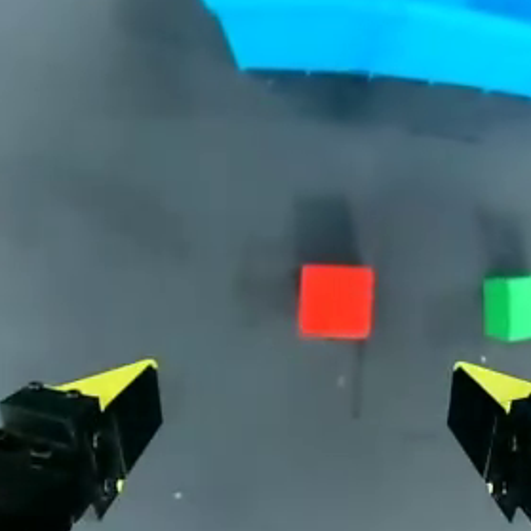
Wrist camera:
Operator: If the green cube @ (x=522, y=307) were moved halfway toward the red cube @ (x=335, y=292), would it then be left of the red cube @ (x=335, y=292) in the camera's view?
Robot: no
Operator: Imagine showing someone this image flipped left-to-right; which object would they see farther right, the green cube @ (x=522, y=307) or the red cube @ (x=335, y=292)?
Robot: the red cube
